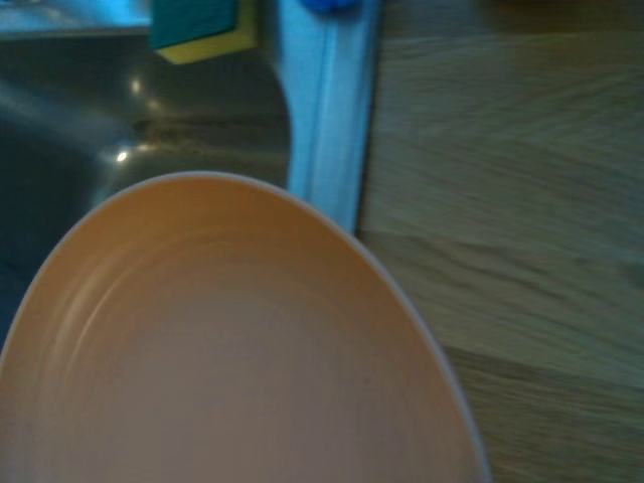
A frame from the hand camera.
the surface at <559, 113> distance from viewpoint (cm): 32
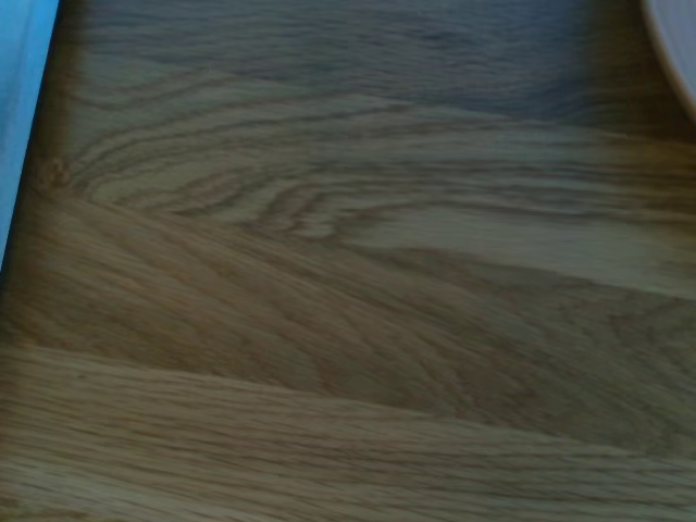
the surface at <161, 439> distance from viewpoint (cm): 20
